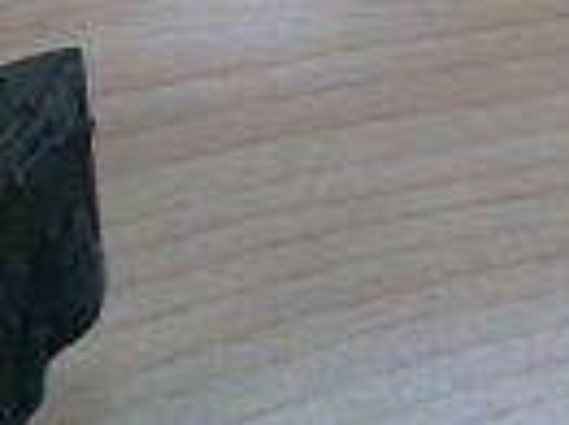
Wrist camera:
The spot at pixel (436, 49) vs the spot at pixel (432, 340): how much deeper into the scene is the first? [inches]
1.3

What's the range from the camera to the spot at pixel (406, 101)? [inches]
6.1

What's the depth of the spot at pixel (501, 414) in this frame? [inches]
5.0

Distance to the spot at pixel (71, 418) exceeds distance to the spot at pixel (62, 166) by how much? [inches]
1.2

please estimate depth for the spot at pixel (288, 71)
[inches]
6.1

